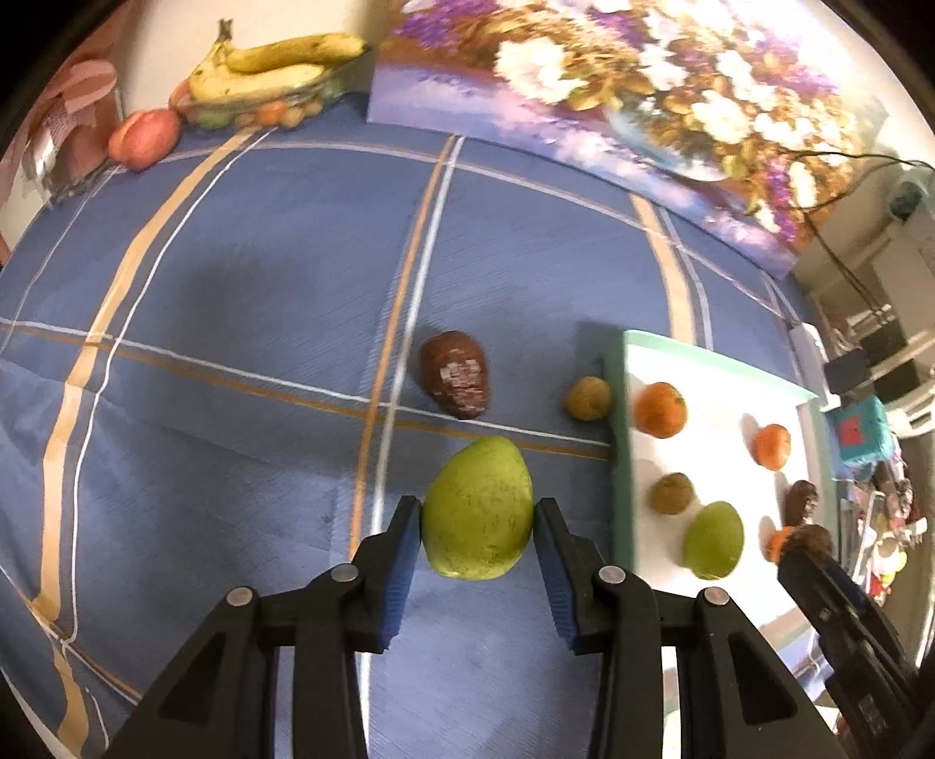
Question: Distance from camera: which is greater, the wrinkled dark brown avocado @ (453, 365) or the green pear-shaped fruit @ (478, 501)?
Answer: The wrinkled dark brown avocado.

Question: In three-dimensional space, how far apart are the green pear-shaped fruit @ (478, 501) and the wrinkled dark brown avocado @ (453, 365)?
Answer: 3.0 in.

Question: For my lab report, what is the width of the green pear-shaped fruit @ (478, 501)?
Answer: 1.5 in.

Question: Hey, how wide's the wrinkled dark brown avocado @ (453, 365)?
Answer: 1.3 in.

